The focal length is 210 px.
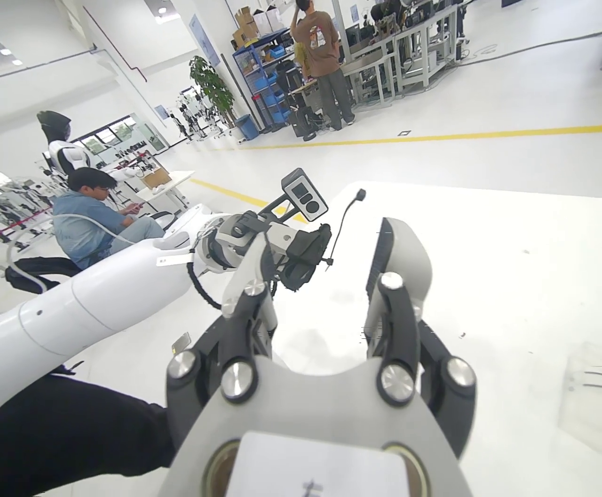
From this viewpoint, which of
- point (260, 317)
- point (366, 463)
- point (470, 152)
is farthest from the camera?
point (470, 152)

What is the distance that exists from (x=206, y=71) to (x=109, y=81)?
2.23 metres

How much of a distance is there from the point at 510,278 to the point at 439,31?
4.58 metres

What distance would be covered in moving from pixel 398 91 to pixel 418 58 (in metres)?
0.47

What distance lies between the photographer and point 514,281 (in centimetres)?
35.9

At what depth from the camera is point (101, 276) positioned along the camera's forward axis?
0.808ft

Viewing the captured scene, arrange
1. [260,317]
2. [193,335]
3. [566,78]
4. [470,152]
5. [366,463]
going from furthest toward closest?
[566,78], [470,152], [193,335], [260,317], [366,463]

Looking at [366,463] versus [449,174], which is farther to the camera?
[449,174]

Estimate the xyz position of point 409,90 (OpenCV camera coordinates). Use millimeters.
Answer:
(1550, -2422, 3573)

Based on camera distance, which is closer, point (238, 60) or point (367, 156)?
point (367, 156)

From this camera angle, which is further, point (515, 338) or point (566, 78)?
point (566, 78)

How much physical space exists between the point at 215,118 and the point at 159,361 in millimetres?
6125

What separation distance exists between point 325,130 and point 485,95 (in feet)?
7.57

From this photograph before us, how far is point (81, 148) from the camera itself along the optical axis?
6.334ft

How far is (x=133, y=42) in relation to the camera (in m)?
4.75

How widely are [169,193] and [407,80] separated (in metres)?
3.92

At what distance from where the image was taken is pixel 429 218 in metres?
0.53

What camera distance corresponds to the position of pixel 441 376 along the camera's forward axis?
0.06 meters

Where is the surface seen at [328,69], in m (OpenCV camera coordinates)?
(0.131, -2.274, 2.917)

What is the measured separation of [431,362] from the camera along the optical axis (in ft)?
0.22

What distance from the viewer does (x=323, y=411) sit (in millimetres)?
54

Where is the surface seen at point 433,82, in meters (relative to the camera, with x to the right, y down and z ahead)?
(1.876, -2.460, 3.440)

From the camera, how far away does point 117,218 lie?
164.6 cm
